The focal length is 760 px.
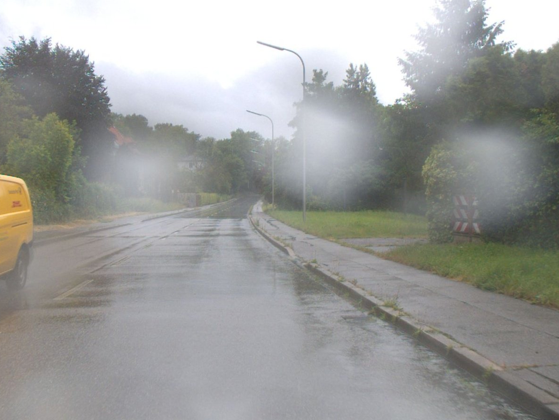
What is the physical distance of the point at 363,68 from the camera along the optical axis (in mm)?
74827

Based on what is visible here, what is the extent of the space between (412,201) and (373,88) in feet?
56.1

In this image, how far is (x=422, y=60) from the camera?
200 feet

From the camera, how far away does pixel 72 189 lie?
4596 centimetres

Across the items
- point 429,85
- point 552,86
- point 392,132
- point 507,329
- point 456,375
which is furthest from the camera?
point 392,132

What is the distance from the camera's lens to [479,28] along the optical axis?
196 feet

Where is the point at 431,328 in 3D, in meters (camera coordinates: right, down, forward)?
(1.69, 1.26, 8.62)

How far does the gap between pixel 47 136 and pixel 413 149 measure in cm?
3015

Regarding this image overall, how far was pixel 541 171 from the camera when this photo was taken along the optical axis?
16.7 metres

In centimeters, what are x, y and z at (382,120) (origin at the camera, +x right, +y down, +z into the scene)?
(890, -743, 6649)

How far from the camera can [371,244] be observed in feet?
75.3

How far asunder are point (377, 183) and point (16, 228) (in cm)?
5363

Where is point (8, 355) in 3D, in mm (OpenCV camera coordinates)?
(-2662, 1363, 7339)

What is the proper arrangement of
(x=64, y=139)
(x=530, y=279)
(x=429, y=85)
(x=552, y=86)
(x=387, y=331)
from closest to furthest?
(x=387, y=331), (x=530, y=279), (x=552, y=86), (x=64, y=139), (x=429, y=85)

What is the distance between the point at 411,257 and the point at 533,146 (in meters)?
3.75

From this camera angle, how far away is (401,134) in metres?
63.2

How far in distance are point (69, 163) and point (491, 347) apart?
35.8 m

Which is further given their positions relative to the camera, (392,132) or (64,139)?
(392,132)

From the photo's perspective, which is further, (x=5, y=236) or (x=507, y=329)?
(x=5, y=236)

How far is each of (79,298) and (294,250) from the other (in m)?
11.0

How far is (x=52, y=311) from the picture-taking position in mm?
10338

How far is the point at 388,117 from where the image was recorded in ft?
221

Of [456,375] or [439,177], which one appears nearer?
[456,375]
